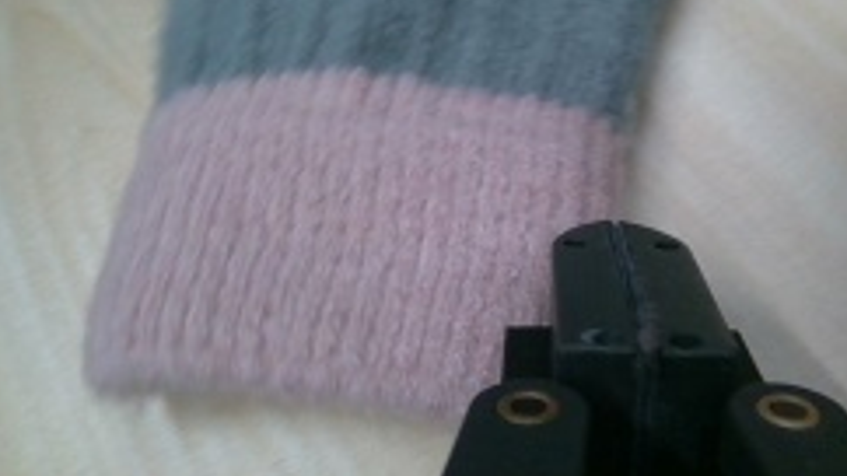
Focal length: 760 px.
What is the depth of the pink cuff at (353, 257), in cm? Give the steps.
Real size ≈ 5.7 cm
Edge pixels: (343, 397), (367, 76)
Size in pixels = √((367 − 343)² + (397 − 76)²) = 322 px
Depth = focal length × real size / size in pixels = 760 × 5.7 / 322 = 13.5 cm
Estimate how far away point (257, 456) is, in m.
0.127
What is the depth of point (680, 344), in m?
0.077
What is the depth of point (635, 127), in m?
0.136
